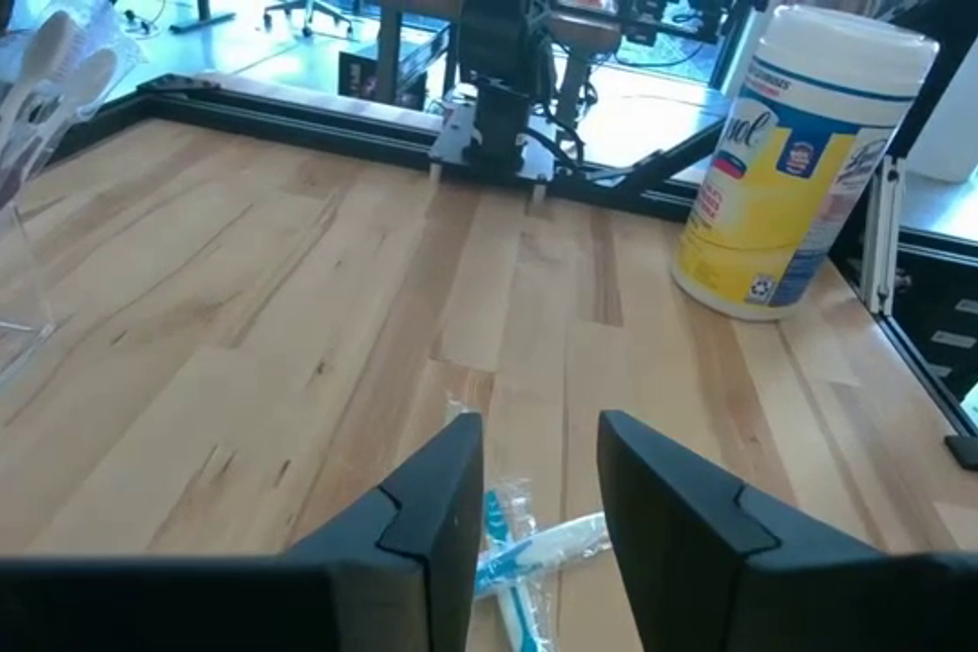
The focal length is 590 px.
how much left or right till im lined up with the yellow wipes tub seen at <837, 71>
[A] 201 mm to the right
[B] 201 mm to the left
[A]
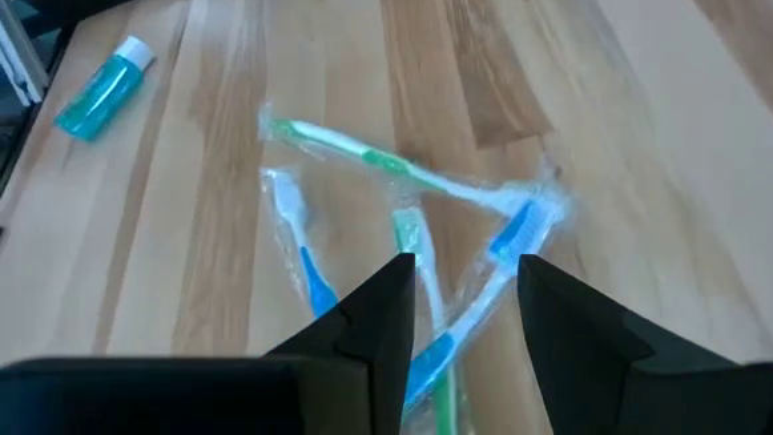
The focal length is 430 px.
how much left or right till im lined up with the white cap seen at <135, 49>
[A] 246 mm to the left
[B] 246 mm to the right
[A]
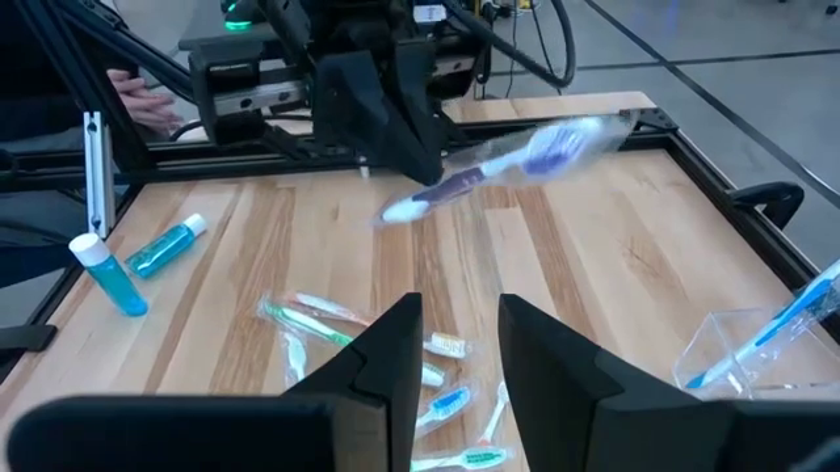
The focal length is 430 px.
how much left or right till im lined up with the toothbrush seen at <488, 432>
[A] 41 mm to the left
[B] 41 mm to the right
[B]
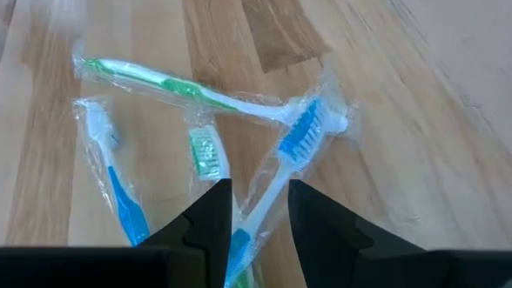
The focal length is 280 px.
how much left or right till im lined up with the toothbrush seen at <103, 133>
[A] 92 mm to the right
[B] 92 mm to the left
[B]
